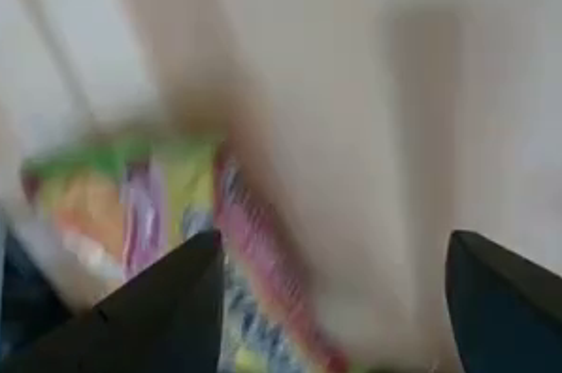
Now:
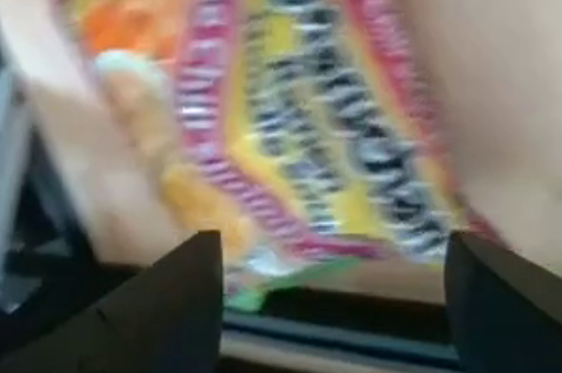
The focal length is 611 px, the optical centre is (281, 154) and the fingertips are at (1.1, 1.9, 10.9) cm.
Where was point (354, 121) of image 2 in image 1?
[243, 304]
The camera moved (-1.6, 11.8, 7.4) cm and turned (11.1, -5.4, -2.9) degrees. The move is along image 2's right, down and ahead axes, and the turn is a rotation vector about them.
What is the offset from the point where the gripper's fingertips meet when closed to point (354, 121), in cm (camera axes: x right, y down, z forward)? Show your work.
Match in image 1: (243, 304)
Lens distortion: small
Corrected for the turn = (243, 304) rotated by (-11.1, 5.4, 2.9) degrees = (289, 436)
Parallax in y = 436 - 121 = 315 px
Pixels from centre = 436 - 154 = 282 px
Depth = (focal length * move down - pixels from centre * move ahead) / parallax = (611 * 11.8 - 282 * 7.4) / 315 = (7209.8 - 2086.8) / 315 = 5123 / 315 = 16.3 cm
Right of the camera = (x - centre x) * depth / focal length = (354 - 281) * 16.3 / 611 = 1.9 cm
Down from the camera = (y - centre y) * depth / focal length = (121 - 154) * 16.3 / 611 = -0.9 cm
Offset = (right, down, depth) - fingertips = (1.9, -0.9, 16.3) - (1.1, 1.9, 10.9) = (0.8, -2.8, 5.4) cm
Between the fingers? no
